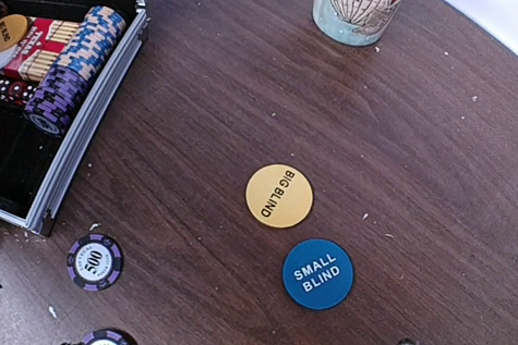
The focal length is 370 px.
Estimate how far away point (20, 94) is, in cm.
27.3
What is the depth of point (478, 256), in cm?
24.5
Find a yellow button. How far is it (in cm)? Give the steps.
Position in the image: (277, 192)
Endpoints: (256, 173), (302, 219)
Apparent span = sqrt((302 - 256)^2 + (219 - 173)^2) = 65 px
Real span ≈ 4.7 cm
Depth = focal length * real span / apparent span = 370 * 4.7 / 65 = 26.8 cm
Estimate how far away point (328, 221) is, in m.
0.255
